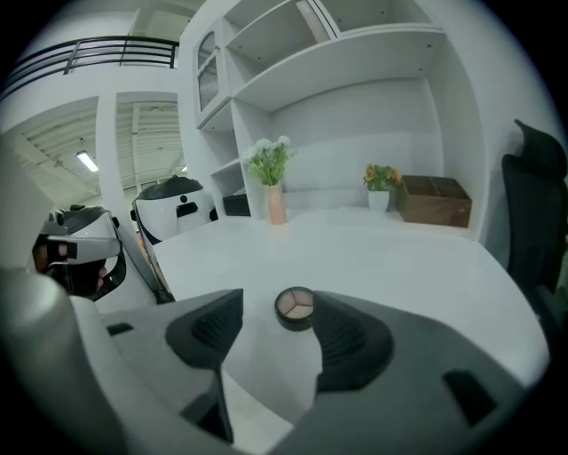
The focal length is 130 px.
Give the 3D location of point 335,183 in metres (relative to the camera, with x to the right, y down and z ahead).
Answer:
(0.242, -0.188, 0.529)

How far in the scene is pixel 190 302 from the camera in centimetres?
6.2

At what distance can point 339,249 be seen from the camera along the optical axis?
0.798 ft

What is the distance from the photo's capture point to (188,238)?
46.0 cm

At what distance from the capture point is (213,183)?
63.9cm

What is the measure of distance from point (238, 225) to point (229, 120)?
0.51m

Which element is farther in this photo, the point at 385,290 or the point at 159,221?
the point at 159,221

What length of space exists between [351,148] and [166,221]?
3.549ft

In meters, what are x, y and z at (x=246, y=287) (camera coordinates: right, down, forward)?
(-0.048, 0.090, 0.190)

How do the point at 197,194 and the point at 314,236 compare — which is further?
the point at 197,194

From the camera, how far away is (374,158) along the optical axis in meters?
0.41

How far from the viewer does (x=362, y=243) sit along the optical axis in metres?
0.24

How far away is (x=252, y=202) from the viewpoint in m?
0.51

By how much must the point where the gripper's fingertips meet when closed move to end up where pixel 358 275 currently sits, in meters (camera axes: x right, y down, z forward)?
(0.123, 0.016, 0.063)

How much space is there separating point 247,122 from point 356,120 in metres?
0.42

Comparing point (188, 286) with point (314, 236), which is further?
point (314, 236)

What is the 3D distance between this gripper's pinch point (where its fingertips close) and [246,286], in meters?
0.10

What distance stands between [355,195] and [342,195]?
0.179 feet

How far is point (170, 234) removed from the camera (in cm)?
74.2

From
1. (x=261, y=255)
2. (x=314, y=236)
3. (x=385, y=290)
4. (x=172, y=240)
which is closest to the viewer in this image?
(x=385, y=290)

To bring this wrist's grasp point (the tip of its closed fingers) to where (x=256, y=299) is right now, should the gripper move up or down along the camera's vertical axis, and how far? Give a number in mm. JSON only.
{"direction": "down", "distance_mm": 43}

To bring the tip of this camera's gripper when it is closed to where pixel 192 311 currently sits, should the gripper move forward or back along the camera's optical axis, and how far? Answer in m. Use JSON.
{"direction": "back", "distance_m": 0.054}

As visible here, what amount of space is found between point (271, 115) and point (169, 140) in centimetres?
347.3

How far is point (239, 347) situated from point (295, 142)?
0.69m

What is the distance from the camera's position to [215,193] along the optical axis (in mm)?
661

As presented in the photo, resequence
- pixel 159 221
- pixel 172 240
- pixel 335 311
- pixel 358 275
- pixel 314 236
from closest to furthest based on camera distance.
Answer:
pixel 335 311, pixel 358 275, pixel 314 236, pixel 172 240, pixel 159 221

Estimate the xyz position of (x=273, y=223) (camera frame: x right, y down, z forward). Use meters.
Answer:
(-0.015, -0.014, 0.451)
